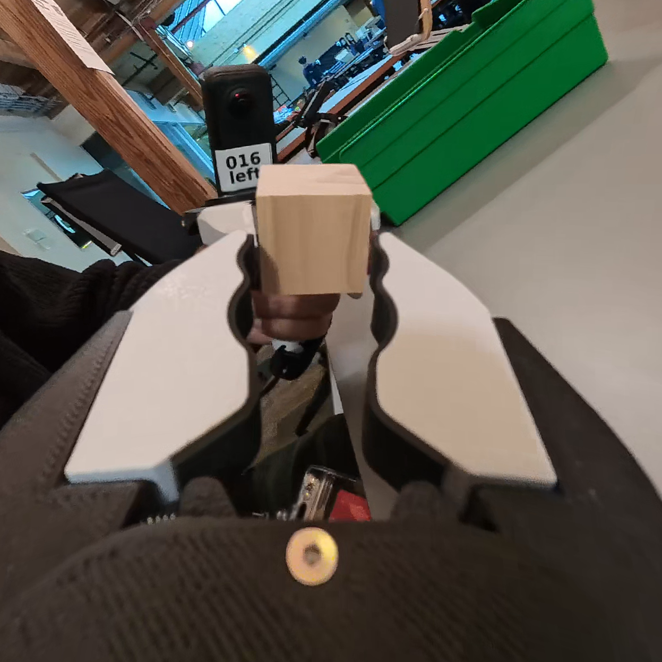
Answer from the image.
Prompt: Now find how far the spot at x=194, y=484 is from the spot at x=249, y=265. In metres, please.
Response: About 0.070 m.

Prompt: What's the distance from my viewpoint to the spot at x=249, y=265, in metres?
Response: About 0.122 m.

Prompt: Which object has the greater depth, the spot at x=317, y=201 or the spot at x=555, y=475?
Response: The spot at x=317, y=201.

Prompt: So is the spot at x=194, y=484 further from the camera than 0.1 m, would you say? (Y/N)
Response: N.

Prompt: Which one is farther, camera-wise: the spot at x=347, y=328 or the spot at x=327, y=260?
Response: The spot at x=347, y=328.

